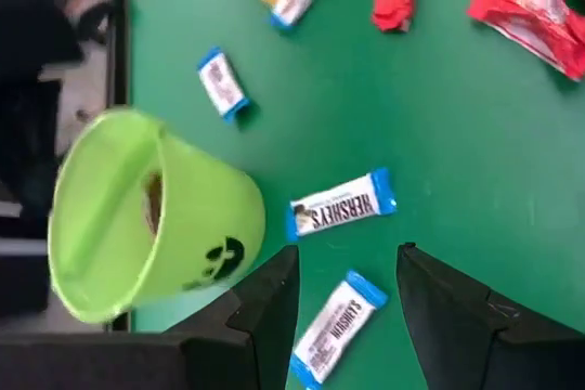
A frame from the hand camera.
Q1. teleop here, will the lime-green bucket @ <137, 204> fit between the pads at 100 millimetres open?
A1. no

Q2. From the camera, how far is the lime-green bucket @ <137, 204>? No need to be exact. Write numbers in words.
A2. three hundred twenty-six millimetres

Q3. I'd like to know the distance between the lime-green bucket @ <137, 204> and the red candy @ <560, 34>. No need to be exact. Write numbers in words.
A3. three hundred forty-seven millimetres

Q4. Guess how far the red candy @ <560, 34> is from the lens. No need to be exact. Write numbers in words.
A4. one hundred ninety-eight millimetres

